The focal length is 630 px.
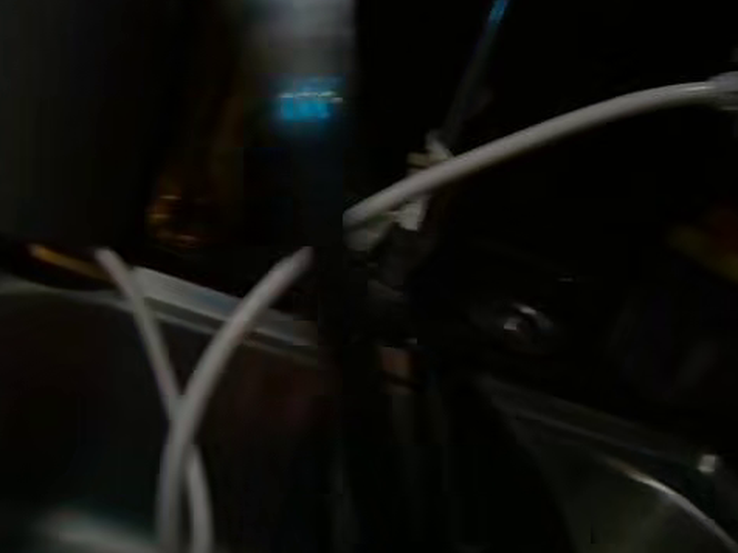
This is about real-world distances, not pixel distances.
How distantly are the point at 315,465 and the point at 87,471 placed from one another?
394 mm

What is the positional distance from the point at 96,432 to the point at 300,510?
1.237ft

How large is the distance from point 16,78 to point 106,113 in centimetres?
4.6

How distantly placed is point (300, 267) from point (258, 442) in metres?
0.17

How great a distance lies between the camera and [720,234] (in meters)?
0.43

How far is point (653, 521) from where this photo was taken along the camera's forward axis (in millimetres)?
424

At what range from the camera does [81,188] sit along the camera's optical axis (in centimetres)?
35.2

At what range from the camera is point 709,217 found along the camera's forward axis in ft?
1.47

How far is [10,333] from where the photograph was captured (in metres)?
0.35

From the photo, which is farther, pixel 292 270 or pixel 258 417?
pixel 258 417

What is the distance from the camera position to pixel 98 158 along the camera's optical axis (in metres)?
0.35

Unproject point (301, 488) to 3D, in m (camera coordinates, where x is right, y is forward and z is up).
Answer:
(-0.008, 0.077, -0.026)

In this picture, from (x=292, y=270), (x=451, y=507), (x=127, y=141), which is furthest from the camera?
(x=127, y=141)

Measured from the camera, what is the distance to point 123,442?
16.04 inches

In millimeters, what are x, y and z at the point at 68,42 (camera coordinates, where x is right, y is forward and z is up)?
(-152, 306, 119)

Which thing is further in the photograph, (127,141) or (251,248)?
(251,248)

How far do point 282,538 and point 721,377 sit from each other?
456mm

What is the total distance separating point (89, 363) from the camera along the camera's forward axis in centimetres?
38.5

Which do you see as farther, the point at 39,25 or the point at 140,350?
the point at 140,350

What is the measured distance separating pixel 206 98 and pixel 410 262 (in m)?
0.17

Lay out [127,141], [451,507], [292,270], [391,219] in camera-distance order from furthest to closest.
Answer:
[391,219]
[127,141]
[292,270]
[451,507]

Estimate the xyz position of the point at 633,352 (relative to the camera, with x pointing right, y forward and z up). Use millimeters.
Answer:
(195, 469, -56)

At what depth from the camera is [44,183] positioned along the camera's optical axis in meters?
0.34
